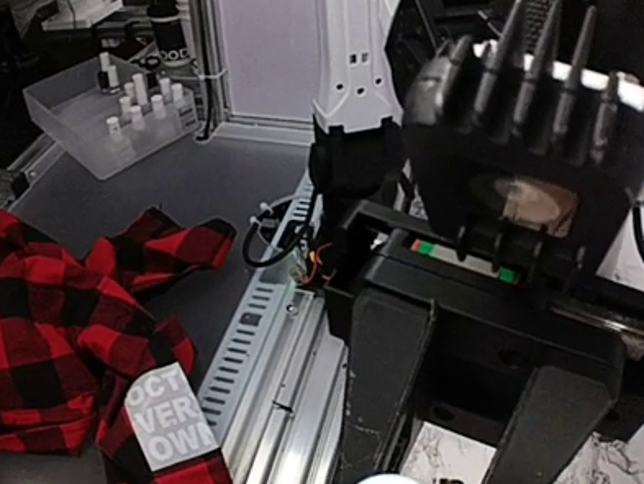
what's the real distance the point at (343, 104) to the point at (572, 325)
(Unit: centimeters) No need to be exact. 37 centimeters
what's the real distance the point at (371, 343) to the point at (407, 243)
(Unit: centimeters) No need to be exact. 3 centimeters
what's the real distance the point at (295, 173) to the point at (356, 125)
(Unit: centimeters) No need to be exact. 24 centimeters
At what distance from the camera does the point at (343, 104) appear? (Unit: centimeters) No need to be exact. 47 centimeters
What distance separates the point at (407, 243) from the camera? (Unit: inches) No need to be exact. 6 inches
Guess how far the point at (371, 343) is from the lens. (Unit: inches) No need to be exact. 5 inches
